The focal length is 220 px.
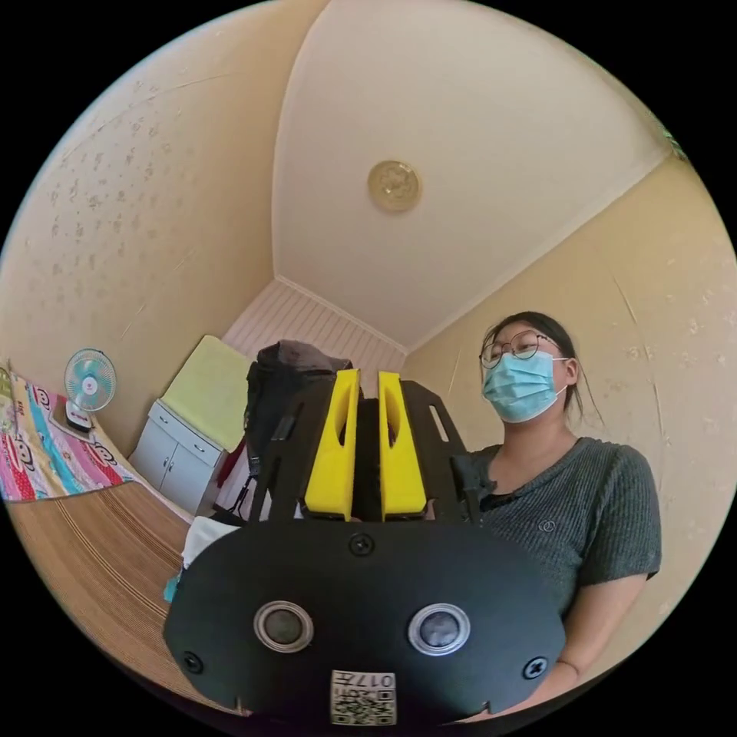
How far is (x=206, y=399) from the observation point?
168.5 cm

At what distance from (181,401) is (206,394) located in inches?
10.57

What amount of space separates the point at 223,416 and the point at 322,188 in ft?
7.399

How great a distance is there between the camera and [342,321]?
2.851 metres

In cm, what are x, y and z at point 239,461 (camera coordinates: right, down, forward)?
(-143.5, 92.5, 196.6)

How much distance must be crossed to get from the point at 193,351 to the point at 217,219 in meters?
1.296

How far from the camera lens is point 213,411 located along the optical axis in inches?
66.50

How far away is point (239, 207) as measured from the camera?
4.106 ft

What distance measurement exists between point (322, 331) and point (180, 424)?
192.8cm

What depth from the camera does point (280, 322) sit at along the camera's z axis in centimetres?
251.0

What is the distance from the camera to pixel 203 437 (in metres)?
1.518

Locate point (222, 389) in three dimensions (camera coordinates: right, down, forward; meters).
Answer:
(-1.449, 0.131, 1.782)

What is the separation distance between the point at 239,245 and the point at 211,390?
1.406m

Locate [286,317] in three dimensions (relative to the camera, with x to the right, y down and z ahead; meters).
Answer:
(-1.094, -0.742, 2.559)

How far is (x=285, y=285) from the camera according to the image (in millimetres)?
2675

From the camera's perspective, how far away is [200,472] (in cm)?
139.9

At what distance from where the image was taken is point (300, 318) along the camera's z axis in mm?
2625
